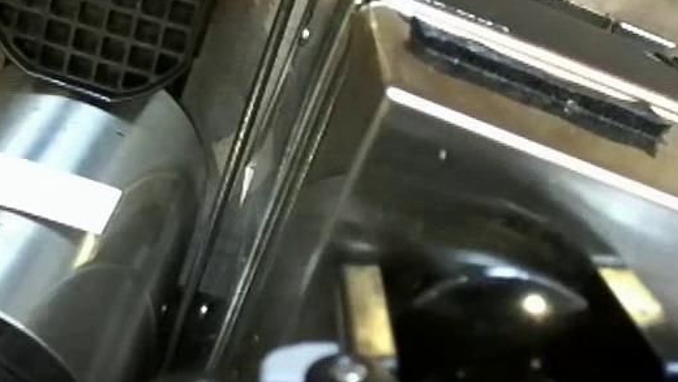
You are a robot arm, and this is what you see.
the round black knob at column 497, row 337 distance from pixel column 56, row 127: 0.34 metres.
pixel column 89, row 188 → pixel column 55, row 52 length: 0.12 metres.
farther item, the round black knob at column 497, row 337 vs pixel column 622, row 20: Pixel column 622, row 20.
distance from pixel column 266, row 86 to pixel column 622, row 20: 0.22 metres.
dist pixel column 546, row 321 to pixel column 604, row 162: 0.03 metres.
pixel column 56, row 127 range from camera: 0.45 metres.
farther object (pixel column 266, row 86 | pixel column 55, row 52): Pixel column 266, row 86.
